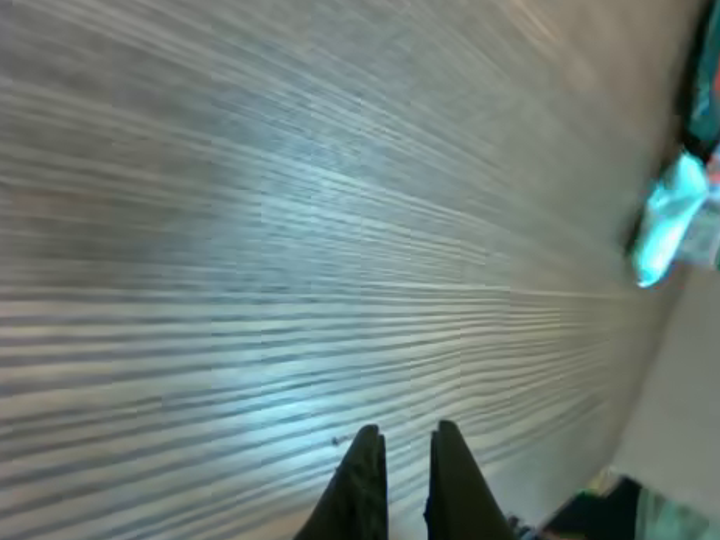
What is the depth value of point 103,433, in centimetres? 14.2
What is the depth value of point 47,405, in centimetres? 13.0
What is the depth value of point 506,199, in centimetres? 24.9
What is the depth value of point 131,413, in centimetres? 14.6
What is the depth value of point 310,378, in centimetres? 19.2
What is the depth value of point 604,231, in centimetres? 36.4
